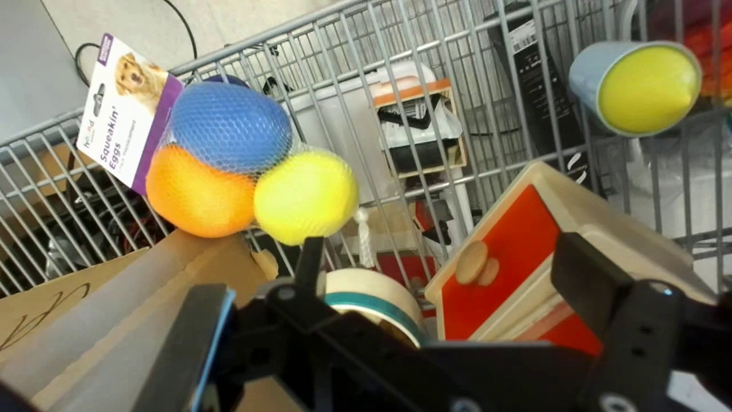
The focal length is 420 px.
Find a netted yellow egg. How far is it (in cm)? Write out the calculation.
Pixel: (306, 192)
Edges: (254, 211), (357, 182)
Size in the image = √((357 − 254)² + (211 − 182)²) = 107 px
Actual size ≈ 7.9 cm
Depth = focal length × actual size ÷ size in the image = 420 × 7.9 ÷ 107 = 31.0 cm
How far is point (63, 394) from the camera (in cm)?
25.4
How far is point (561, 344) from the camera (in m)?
0.203
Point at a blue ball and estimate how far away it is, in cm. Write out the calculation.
Pixel: (230, 123)
Edges: (172, 108), (290, 148)
Size in the image = √((290 − 172)² + (148 − 108)²) = 125 px
Actual size ≈ 8.3 cm
Depth = focal length × actual size ÷ size in the image = 420 × 8.3 ÷ 125 = 27.9 cm
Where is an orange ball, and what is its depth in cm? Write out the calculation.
Pixel: (202, 196)
Edges: (147, 174), (253, 219)
Size in the image = √((253 − 147)² + (219 − 174)²) = 115 px
Actual size ≈ 8.3 cm
Depth = focal length × actual size ÷ size in the image = 420 × 8.3 ÷ 115 = 30.3 cm
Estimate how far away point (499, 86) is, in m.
0.888
